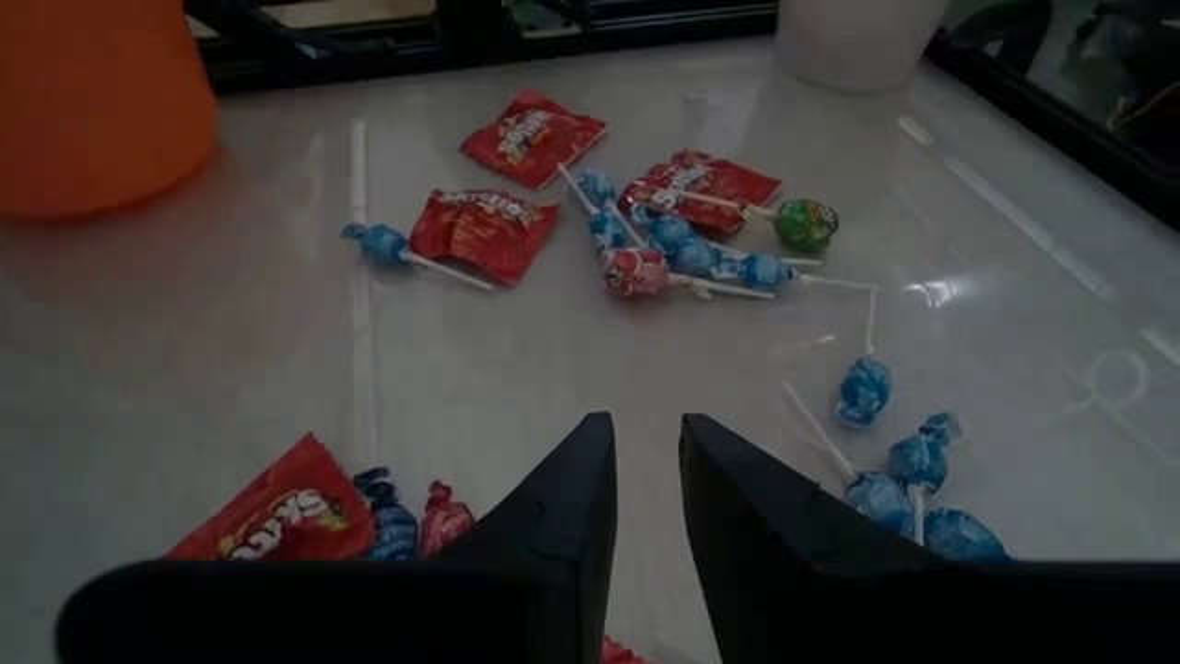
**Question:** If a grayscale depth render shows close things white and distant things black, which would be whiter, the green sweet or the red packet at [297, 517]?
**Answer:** the red packet

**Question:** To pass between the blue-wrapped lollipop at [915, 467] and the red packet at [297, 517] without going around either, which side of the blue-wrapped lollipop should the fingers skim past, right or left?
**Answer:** left

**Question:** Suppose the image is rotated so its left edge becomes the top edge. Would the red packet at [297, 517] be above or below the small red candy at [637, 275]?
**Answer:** above

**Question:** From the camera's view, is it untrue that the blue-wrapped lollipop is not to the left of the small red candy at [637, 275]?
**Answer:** no

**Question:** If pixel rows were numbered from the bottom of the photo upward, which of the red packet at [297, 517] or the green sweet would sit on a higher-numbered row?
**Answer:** the green sweet

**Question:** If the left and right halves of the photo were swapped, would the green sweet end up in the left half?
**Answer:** yes

